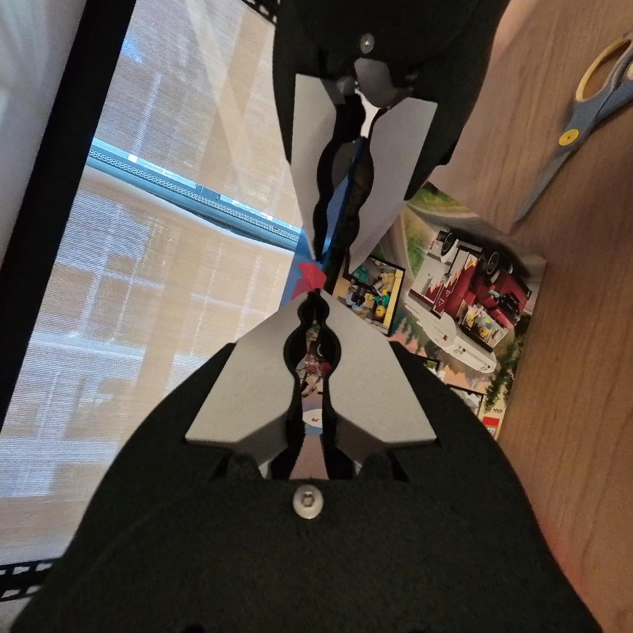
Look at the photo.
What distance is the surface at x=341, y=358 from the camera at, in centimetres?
8.9 centimetres
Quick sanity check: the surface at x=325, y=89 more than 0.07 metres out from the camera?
Yes
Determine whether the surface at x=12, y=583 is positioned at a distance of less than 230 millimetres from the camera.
No
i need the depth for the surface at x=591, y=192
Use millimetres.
278 millimetres
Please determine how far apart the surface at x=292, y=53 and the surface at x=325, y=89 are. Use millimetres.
21 millimetres
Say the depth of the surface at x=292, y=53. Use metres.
0.123 metres
